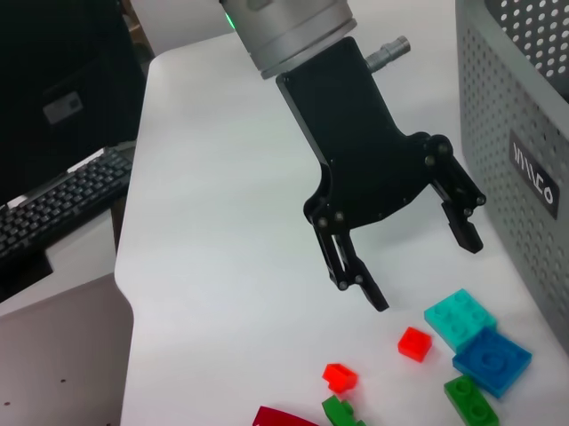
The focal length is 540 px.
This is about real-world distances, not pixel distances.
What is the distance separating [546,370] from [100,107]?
0.682 meters

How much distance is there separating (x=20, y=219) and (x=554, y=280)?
82.3 centimetres

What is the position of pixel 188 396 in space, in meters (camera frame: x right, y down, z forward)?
(-0.067, 0.118, 0.357)

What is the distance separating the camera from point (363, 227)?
42.3 centimetres

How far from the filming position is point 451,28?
0.595m

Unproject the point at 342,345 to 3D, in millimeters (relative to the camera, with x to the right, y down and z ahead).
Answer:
(35, 85, 354)

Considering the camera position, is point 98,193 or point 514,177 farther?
point 98,193

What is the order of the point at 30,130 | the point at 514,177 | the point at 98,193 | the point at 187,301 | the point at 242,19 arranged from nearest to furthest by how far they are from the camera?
the point at 242,19
the point at 514,177
the point at 187,301
the point at 30,130
the point at 98,193

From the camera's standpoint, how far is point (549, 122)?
244 millimetres

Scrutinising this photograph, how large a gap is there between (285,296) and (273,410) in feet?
0.306

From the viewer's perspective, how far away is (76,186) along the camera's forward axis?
0.899 m

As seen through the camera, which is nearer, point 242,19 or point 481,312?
point 242,19

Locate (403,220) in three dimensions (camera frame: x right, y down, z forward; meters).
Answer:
(0.088, 0.003, 0.418)

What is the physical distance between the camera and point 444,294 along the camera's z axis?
362mm

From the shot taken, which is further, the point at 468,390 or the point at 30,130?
the point at 30,130

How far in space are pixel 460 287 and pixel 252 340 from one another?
0.146 m

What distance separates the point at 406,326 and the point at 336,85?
0.550ft

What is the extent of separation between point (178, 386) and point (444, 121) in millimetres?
318

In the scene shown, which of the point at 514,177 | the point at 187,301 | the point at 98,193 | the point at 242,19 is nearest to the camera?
the point at 242,19

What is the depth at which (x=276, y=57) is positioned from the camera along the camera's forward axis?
26.7 cm

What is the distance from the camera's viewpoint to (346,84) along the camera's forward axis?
0.274 m

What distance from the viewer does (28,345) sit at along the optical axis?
78.8 centimetres

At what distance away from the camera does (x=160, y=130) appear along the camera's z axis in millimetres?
604
